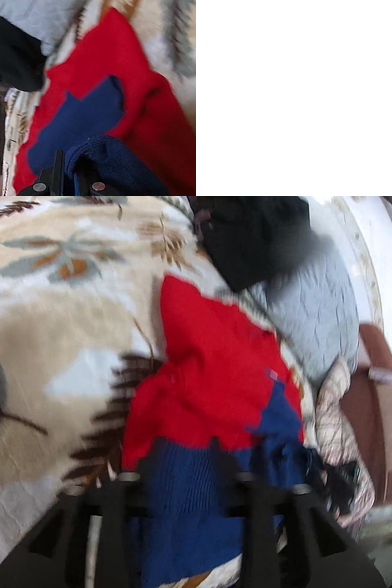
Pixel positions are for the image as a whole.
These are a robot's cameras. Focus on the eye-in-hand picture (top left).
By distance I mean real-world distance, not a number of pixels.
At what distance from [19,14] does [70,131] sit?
338 millimetres

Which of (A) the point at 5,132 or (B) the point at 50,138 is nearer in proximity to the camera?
(B) the point at 50,138

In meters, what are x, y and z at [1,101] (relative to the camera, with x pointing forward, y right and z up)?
(0.701, -0.466, -0.010)

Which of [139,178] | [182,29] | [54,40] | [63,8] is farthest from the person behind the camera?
[54,40]

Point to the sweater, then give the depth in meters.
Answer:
(128, 79), 0.155 meters

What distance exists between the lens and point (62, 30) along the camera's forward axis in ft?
1.209

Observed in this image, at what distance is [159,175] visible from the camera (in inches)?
4.27

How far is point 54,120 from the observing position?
0.731 feet

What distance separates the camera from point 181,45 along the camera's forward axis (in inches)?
5.10

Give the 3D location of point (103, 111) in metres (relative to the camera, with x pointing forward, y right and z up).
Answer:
(0.164, 0.006, -0.014)

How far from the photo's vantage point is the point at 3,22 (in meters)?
0.384

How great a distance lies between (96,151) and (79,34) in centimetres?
27.6

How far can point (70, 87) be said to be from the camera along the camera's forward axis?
0.251 metres

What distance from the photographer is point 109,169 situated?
0.317ft

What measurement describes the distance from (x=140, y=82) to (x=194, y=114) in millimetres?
54

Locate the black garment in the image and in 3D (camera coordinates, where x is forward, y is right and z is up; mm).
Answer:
(7,55), at (401, -250, 126)

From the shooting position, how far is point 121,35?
186 millimetres

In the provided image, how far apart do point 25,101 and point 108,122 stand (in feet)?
1.602

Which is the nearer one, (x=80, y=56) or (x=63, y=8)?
(x=80, y=56)
